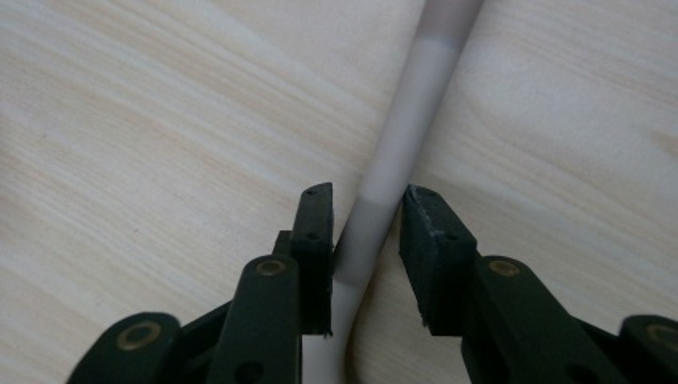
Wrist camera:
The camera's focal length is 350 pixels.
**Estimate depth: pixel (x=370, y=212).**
Pixel (x=370, y=212) sits about 9 cm away.

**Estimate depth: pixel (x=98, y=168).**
Pixel (x=98, y=168) sits about 13 cm away.

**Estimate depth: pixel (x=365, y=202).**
Pixel (x=365, y=202) sits about 9 cm away.

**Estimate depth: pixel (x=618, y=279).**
Pixel (x=618, y=279) sits about 11 cm away.

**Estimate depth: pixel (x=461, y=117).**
Pixel (x=461, y=117) sits about 11 cm away.

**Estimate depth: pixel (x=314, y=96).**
Pixel (x=314, y=96) sits about 12 cm away.

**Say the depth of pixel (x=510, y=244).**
Estimated at 11 cm.

